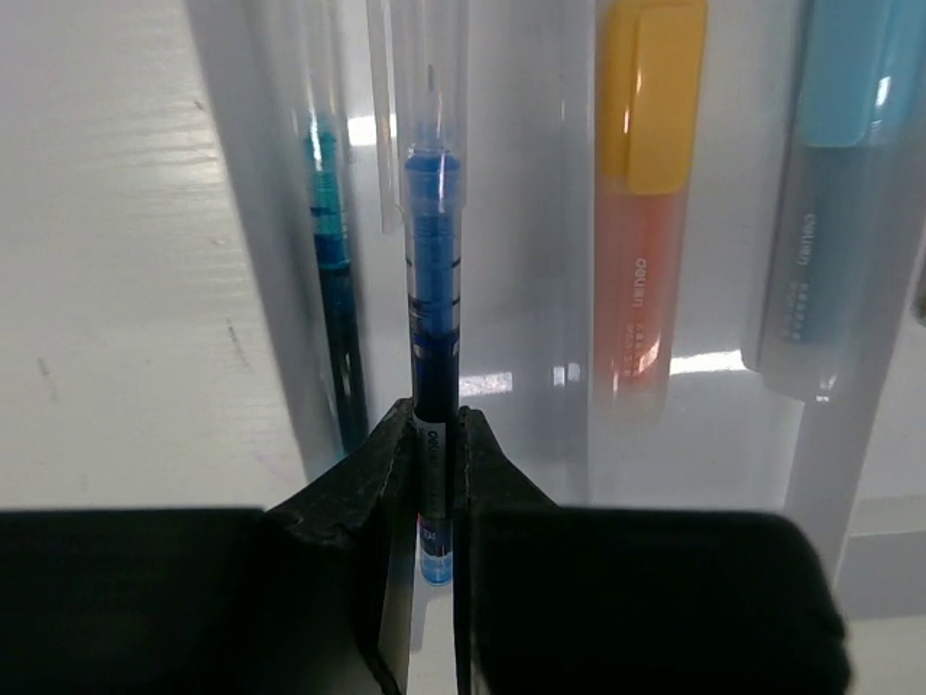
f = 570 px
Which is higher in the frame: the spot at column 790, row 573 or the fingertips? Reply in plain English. In the frame, the fingertips appear higher than the spot at column 790, row 573.
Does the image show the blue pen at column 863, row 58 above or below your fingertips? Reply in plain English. The blue pen at column 863, row 58 appears above the fingertips in the image.
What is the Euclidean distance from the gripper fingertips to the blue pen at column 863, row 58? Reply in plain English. Approximately 13.4 cm.
